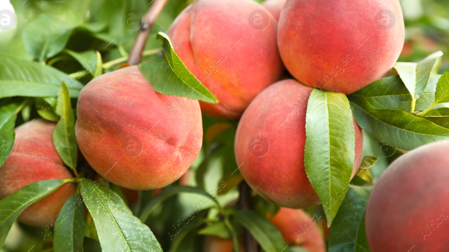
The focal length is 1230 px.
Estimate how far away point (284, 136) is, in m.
0.657
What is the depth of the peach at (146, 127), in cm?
65.4
